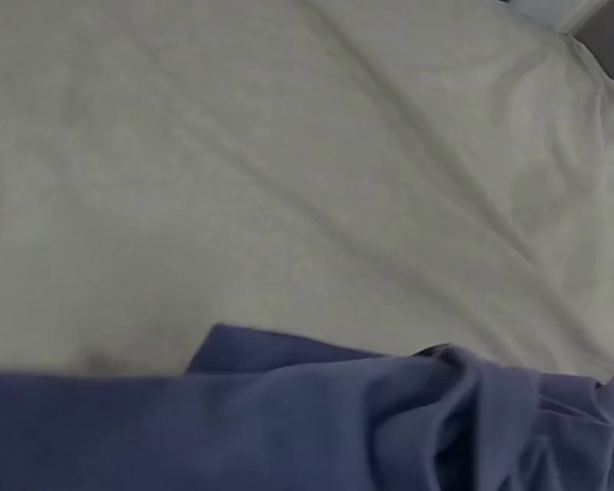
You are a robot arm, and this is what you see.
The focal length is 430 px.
<question>I need to know: is the spot at column 499, row 335 over 400 millimetres from the camera? True or false?</question>
<answer>false</answer>
<question>Can you tell me whether the spot at column 268, row 222 or the spot at column 128, row 411 is closer to the camera?</question>
<answer>the spot at column 128, row 411</answer>
<question>80 millimetres — is the spot at column 207, row 261 closer than that to the camera? True or false?</question>
<answer>false</answer>
